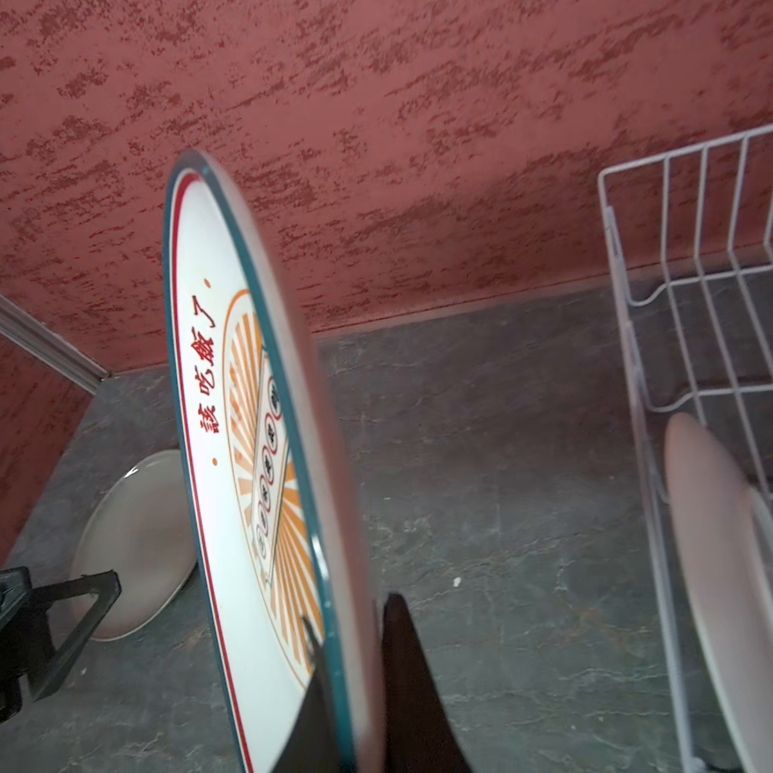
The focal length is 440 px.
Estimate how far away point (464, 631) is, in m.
0.342
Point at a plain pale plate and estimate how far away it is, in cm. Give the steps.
Pixel: (136, 540)
Edges: (120, 479), (142, 626)
Span in the image = √((142 − 120)² + (626 − 479)²) = 149 px
Real span ≈ 18.8 cm
Depth = focal length × real span / span in the image = 440 × 18.8 / 149 = 55.5 cm
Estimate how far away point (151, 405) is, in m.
0.691
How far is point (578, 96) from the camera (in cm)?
34.6
